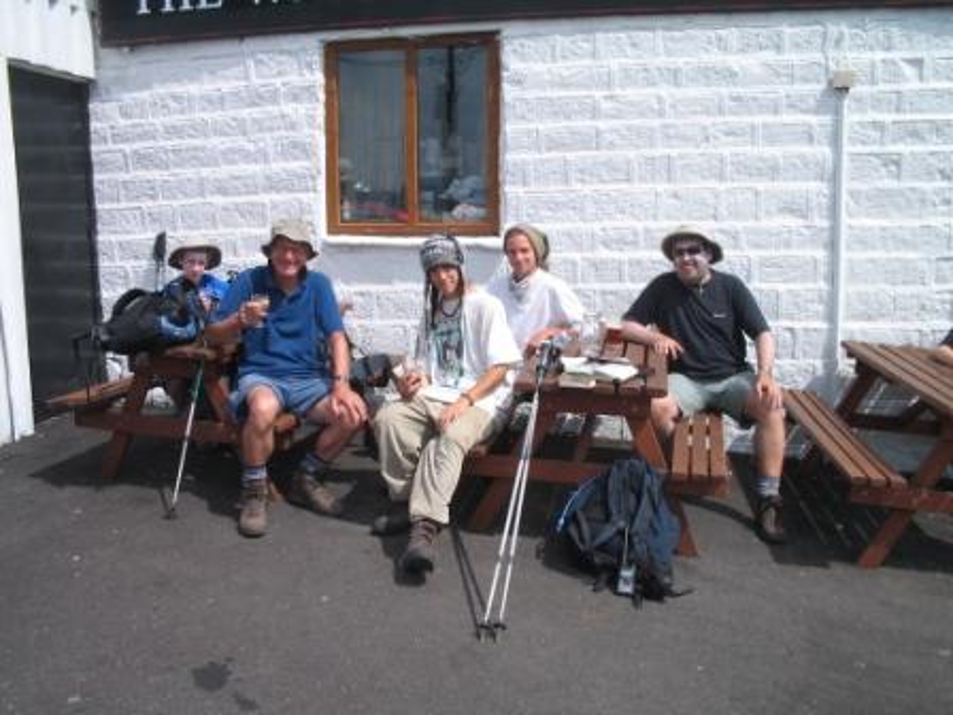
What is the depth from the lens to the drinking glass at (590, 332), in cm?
494.7
